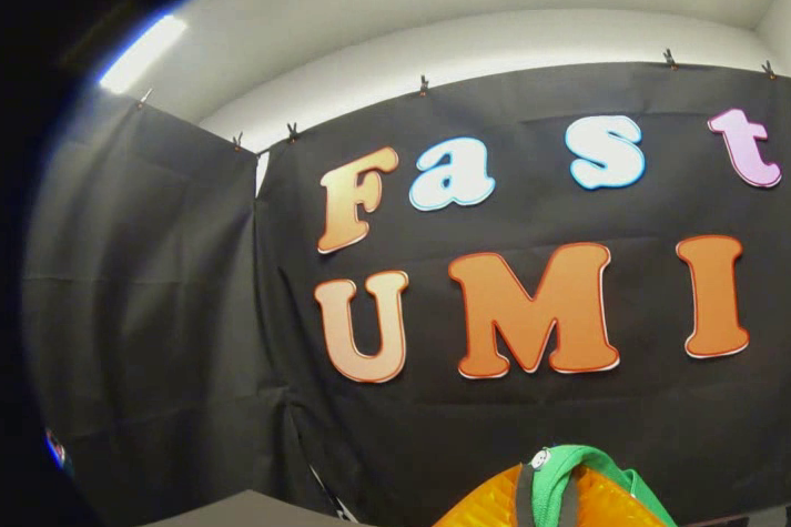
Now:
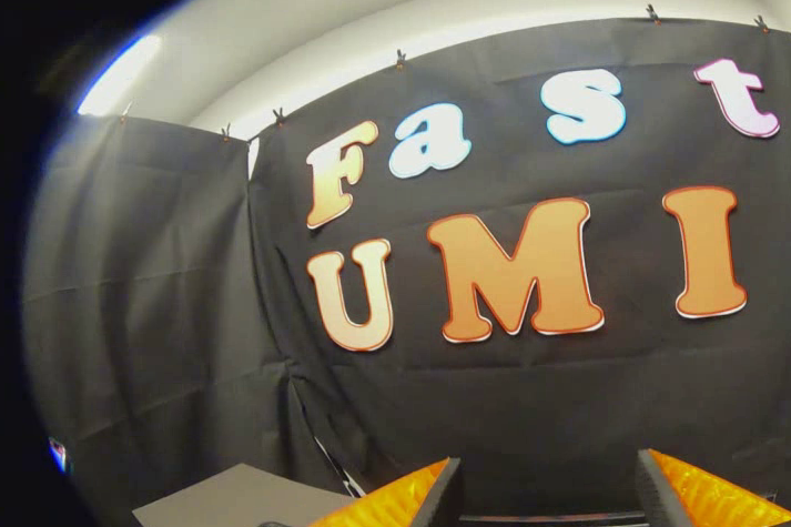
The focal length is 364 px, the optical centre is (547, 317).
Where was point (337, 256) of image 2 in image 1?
[349, 285]
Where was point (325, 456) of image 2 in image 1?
[320, 485]
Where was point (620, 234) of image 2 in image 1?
[637, 279]
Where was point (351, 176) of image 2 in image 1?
[368, 204]
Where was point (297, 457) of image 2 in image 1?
[291, 484]
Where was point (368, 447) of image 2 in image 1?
[363, 478]
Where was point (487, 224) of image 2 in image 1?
[510, 264]
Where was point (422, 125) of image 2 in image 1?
[445, 158]
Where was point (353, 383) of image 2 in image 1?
[354, 414]
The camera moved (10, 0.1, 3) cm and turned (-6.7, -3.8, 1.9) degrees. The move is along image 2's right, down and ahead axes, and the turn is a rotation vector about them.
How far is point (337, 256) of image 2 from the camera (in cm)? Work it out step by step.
In image 1: (349, 285)
Lens distortion: too large to triangulate
Depth by eye ≈ 95.1 cm
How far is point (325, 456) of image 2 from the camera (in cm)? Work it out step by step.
In image 1: (320, 485)
Lens distortion: too large to triangulate
Depth by eye ≈ 109.6 cm
